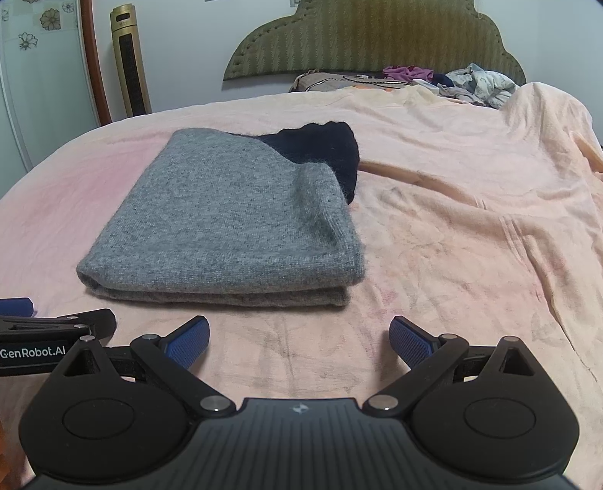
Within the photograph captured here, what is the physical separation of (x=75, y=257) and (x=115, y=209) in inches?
3.31

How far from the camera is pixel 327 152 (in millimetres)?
278

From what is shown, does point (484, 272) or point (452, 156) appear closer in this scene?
point (484, 272)

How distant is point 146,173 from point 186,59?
1.397m

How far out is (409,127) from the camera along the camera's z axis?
444 millimetres

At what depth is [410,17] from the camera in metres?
1.161

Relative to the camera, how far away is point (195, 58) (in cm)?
121.4

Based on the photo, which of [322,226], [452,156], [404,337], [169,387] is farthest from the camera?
[452,156]

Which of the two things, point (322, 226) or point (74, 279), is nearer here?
point (322, 226)

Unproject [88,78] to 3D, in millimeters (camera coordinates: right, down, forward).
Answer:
(-1199, -955, 1073)

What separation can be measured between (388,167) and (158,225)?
23.8cm

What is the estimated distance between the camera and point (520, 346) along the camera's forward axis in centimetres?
7.0

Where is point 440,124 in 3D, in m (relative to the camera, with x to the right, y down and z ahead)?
(0.252, -0.221, 0.448)

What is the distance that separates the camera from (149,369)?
6.6 cm

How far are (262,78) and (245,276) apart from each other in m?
1.512

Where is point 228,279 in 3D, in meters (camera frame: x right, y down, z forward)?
(-0.043, 0.020, 0.166)

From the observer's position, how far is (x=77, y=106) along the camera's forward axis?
1.040m

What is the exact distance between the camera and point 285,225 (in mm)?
213

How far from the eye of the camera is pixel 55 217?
30.0cm

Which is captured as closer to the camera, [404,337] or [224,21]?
[404,337]

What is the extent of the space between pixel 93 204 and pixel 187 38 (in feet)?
4.460

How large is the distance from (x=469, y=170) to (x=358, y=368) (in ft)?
0.997

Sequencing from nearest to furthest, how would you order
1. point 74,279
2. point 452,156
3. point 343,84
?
point 74,279, point 452,156, point 343,84
